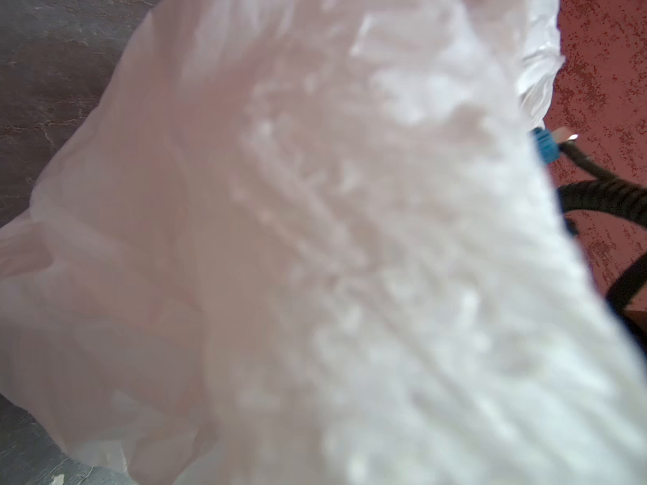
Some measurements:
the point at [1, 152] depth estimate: 0.202 meters.
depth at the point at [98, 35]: 0.282 meters.
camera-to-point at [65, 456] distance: 0.179 meters.
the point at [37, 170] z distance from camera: 0.214 meters.
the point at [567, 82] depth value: 0.529 meters.
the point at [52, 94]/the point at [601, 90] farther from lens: The point at [601, 90].
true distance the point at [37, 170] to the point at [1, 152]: 0.025 meters.
